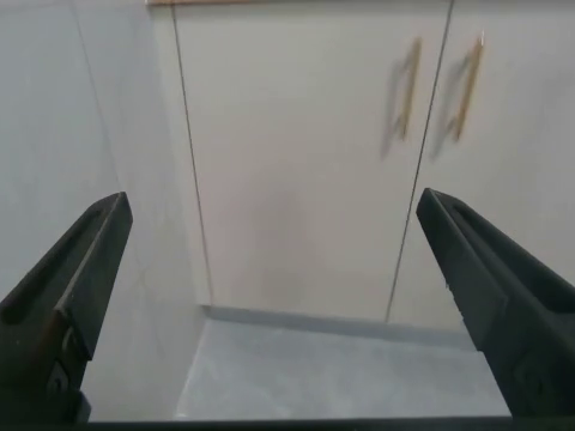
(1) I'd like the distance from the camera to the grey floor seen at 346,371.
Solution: Roughly 92.3 cm
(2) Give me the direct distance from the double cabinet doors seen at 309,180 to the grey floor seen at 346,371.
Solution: Roughly 48.3 cm
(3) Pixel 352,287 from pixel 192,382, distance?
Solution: Roughly 42.8 cm
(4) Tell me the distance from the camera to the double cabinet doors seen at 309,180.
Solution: Roughly 72.9 cm
